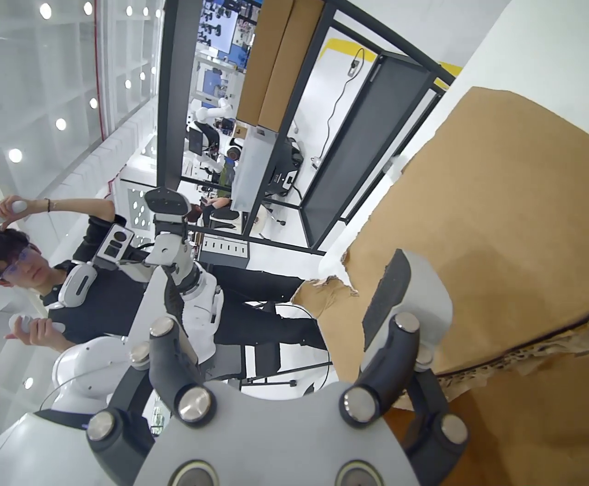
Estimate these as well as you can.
(1) What's the depth of the surface at (464, 49) in this frame in millimetres?
Solution: 884 millimeters.
(2) Would you say the surface at (453, 94) sits under 150 millimeters away from the camera?
Solution: No.
(3) how far away is the surface at (256, 118) from the camera in this shot
Give it in millimetres.
Solution: 600 millimeters.
(4) How much farther from the camera is the surface at (318, 231) than the surface at (440, 454) in millimetres?
Solution: 906 millimeters.
(5) Camera distance of the surface at (315, 37) in millimetres?
Solution: 482 millimeters.
(6) Estimate the distance between the camera and the surface at (441, 60). Give it in millimetres.
Solution: 994 millimeters.
